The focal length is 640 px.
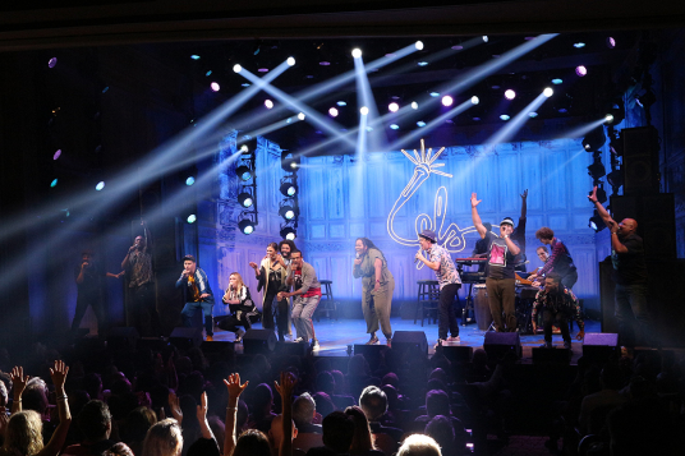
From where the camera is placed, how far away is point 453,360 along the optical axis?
7609 millimetres

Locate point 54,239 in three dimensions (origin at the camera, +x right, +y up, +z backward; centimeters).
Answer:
(-501, -20, -1098)

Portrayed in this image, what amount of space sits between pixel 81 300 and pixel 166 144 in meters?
4.25

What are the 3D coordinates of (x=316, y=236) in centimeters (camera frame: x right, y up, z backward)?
(-78, -27, -1902)

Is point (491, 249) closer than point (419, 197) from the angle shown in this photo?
Yes

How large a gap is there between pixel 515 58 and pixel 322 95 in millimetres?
4318

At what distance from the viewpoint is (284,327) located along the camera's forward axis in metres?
10.5

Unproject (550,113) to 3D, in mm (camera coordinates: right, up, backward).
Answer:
(4689, 2598, -14587)

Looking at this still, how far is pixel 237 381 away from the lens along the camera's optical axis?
11.4 ft

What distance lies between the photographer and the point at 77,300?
421 inches

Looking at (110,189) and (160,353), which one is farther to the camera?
(110,189)

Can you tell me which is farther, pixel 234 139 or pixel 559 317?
pixel 234 139

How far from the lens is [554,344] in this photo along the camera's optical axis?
396 inches

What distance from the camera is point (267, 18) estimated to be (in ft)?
11.7

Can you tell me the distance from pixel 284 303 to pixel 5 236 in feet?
15.1

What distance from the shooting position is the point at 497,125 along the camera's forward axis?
17028 mm

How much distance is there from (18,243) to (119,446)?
8.82m

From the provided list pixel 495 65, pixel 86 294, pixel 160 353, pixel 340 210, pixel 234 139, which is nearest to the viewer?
pixel 160 353

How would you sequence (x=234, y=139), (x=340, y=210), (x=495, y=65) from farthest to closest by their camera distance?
1. (x=340, y=210)
2. (x=234, y=139)
3. (x=495, y=65)

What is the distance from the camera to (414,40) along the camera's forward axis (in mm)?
11718

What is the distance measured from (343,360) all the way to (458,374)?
134cm

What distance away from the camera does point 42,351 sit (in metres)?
7.94

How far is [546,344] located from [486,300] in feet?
13.7
